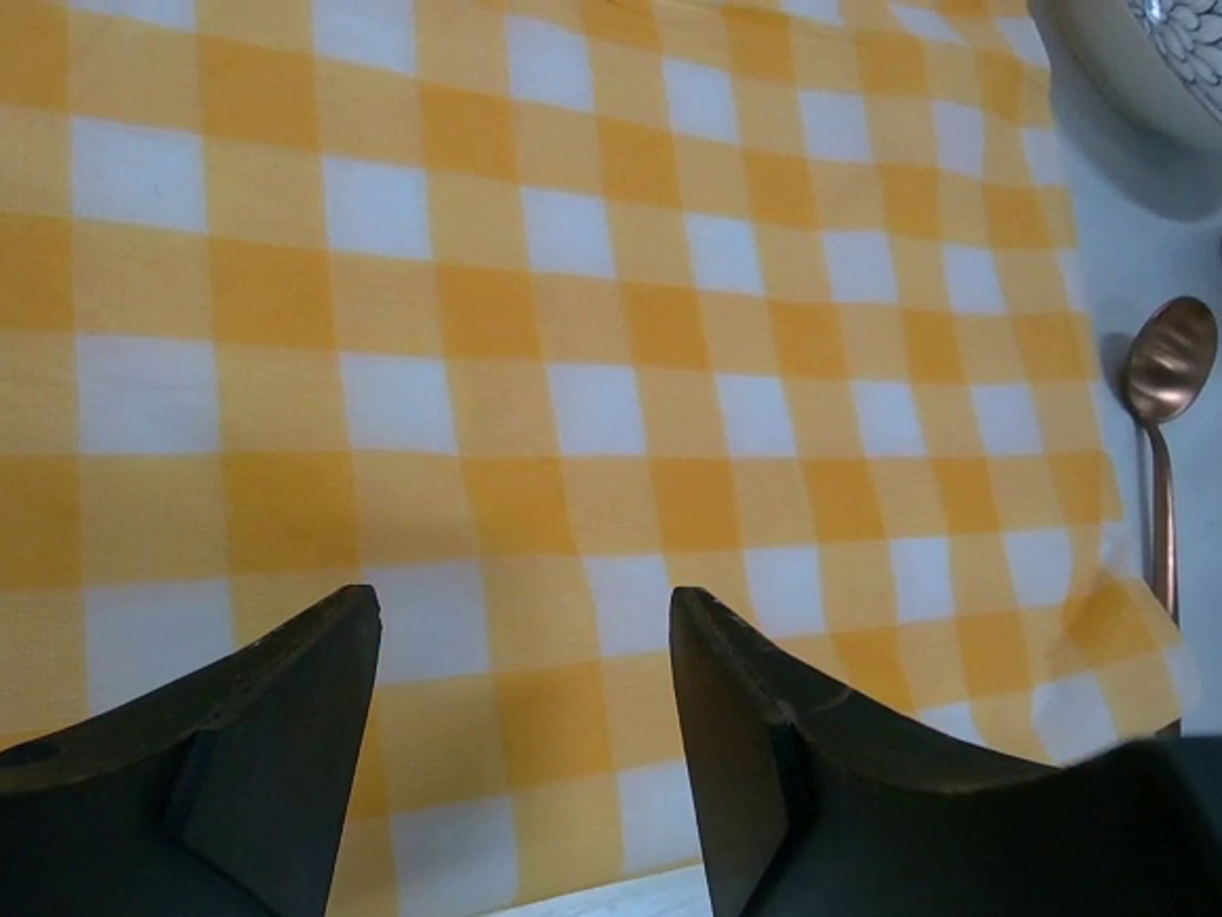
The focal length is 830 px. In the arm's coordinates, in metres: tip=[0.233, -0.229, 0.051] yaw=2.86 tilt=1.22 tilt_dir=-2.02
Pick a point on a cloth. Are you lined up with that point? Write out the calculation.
Cloth: pixel (526, 316)
Where the gripper would land if lowered straight down: (467, 634)
Offset right in the image ≈ 0.012 m
Offset up in the image ≈ 0.081 m
Image right, in the arm's axes = (cos(yaw), sin(yaw)) = (cos(2.86), sin(2.86)) = (-0.961, 0.278)
Image up, in the arm's axes = (-sin(yaw), cos(yaw)) = (-0.278, -0.961)
Move = offset right · image right + offset up · image up = 0.012 · (-0.961, 0.278) + 0.081 · (-0.278, -0.961) = (-0.034, -0.075) m
New position = tip + move = (0.233, -0.229) + (-0.034, -0.075) = (0.199, -0.304) m
Distance to move = √((-0.034)² + (-0.075)²) = 0.082 m
Lined up (within 0.02 m)? 0.082 ≥ 0.02, so no
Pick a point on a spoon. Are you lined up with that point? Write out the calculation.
Spoon: pixel (1172, 356)
Where the gripper would land if lowered straight down: (467, 634)
Offset right in the image ≈ 0.293 m
Offset up in the image ≈ 0.129 m
Image right, in the arm's axes = (cos(yaw), sin(yaw)) = (cos(2.86), sin(2.86)) = (-0.961, 0.278)
Image up, in the arm's axes = (-sin(yaw), cos(yaw)) = (-0.278, -0.961)
Move = offset right · image right + offset up · image up = 0.293 · (-0.961, 0.278) + 0.129 · (-0.278, -0.961) = (-0.317, -0.043) m
New position = tip + move = (0.233, -0.229) + (-0.317, -0.043) = (-0.084, -0.272) m
Distance to move = √((-0.317)² + (-0.043)²) = 0.320 m
Lined up (within 0.02 m)? 0.320 ≥ 0.02, so no
